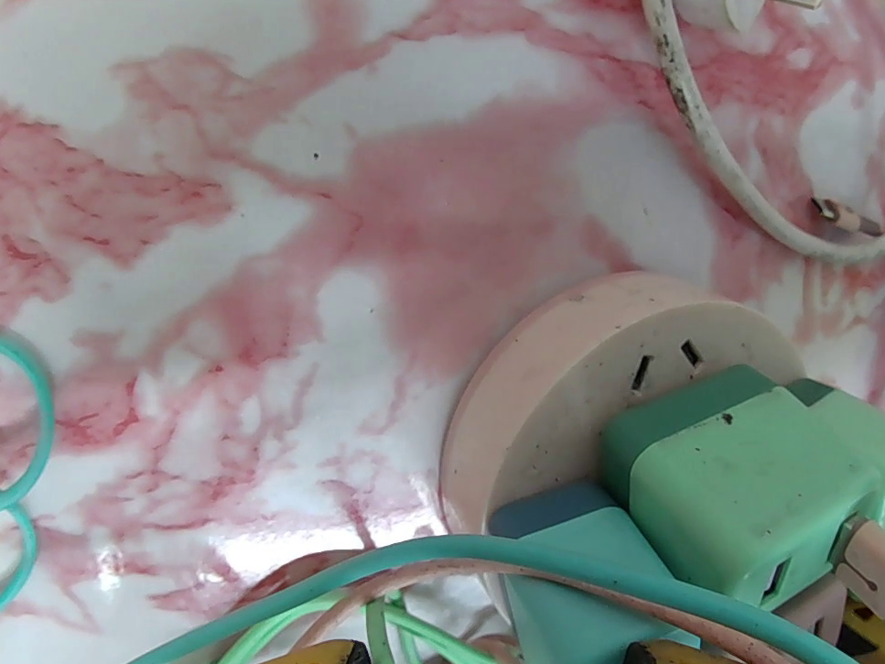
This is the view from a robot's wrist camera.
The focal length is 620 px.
**Cropping in from just one edge, from which edge, bottom or top, would the teal plug at <566, 615> survive longer than the round pink socket at <566, 367>?
[a] top
[b] bottom**
a

**In the camera image, which way should you not move to go from the teal plug at <566, 615> toward the green plug at <749, 478>, right or left?
[a] left
[b] right**
a

**Taking leftward in the camera view as positive, is the sideways position of the green plug at <749, 478> minus that of the gripper positive or negative?
[a] positive
[b] negative**
b

**Using screen coordinates where y increases downward, is the dy needed to move a cursor from the round pink socket at <566, 367> to the green plug at <749, 478> positive or negative?
[a] negative
[b] positive**
b

